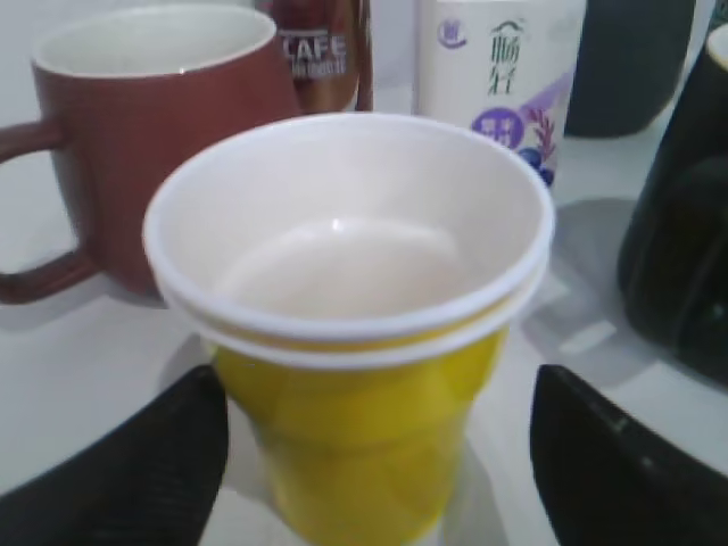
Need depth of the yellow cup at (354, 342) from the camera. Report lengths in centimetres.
approximately 8.2 centimetres

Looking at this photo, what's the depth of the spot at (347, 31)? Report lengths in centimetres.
approximately 25.9 centimetres

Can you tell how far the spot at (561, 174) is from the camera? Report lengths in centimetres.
approximately 27.3 centimetres

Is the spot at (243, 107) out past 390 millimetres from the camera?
nope

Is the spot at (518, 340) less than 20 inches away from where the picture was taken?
yep

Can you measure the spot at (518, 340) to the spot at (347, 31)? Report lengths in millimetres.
approximately 162 millimetres

